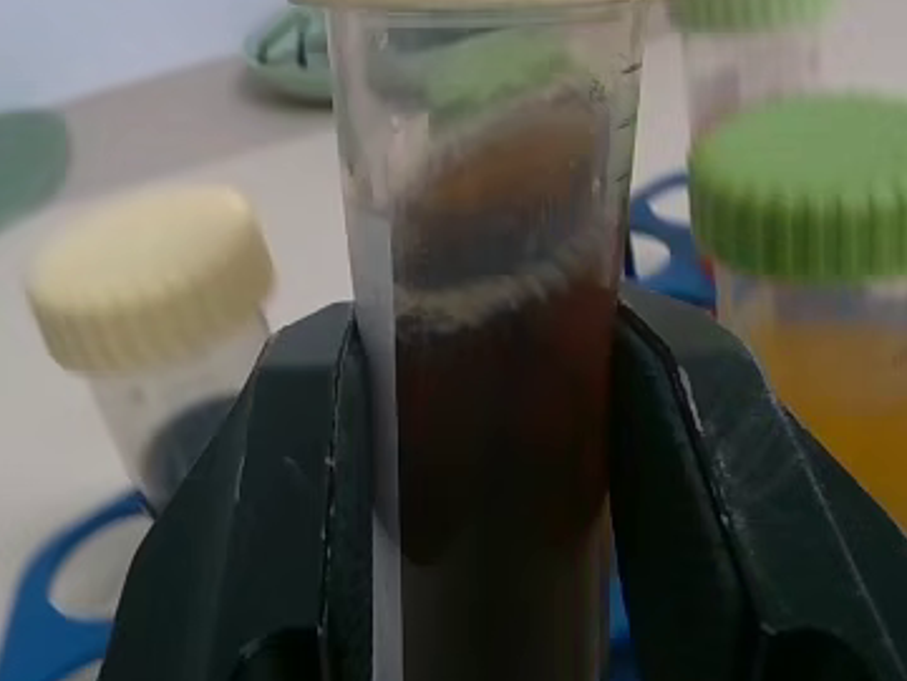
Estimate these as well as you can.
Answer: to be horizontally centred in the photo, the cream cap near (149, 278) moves right.
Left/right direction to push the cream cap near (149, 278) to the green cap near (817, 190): right.
